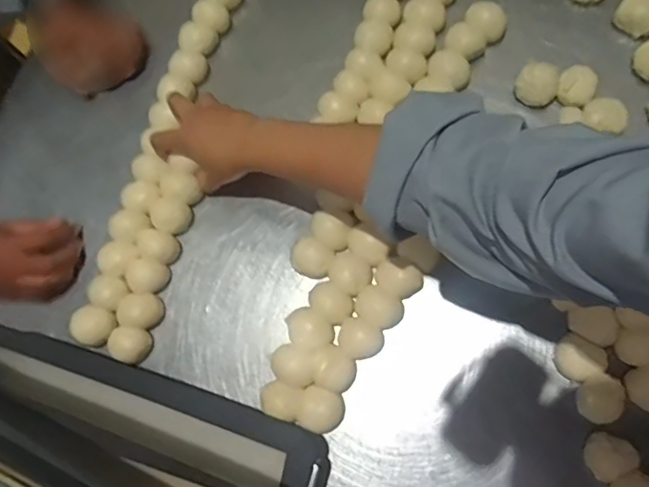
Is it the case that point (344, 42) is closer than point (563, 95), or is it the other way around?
point (563, 95)

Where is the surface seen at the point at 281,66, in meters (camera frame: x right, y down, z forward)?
(-0.052, -0.219, 0.643)

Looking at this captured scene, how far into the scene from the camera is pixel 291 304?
539 mm

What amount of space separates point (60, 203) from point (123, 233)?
0.115 metres

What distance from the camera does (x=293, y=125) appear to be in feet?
1.475

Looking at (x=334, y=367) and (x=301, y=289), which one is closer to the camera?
(x=334, y=367)

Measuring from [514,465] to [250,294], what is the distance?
1.022 ft

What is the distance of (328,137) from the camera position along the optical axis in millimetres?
428

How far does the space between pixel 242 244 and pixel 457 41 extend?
331mm

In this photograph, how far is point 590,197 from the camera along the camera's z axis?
26.2 centimetres

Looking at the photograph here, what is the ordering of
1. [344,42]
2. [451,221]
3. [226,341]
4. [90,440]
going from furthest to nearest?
[344,42] → [226,341] → [90,440] → [451,221]

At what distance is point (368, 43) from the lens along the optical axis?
1.902ft

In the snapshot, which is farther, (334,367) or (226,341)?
(226,341)

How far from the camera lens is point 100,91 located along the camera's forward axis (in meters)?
0.642

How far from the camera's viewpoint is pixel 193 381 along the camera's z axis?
54.0 cm

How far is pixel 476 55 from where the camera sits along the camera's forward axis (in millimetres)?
575

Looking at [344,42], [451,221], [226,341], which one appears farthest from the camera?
[344,42]

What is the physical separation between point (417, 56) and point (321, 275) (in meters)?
0.264

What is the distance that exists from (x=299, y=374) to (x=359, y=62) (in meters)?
0.347

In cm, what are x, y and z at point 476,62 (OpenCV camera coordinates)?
(17.2, -20.6, 57.7)

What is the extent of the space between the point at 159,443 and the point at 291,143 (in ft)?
0.981

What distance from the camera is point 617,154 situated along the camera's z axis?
0.273 metres

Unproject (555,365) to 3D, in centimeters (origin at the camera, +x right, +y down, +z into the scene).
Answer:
(21.9, 11.5, 47.1)
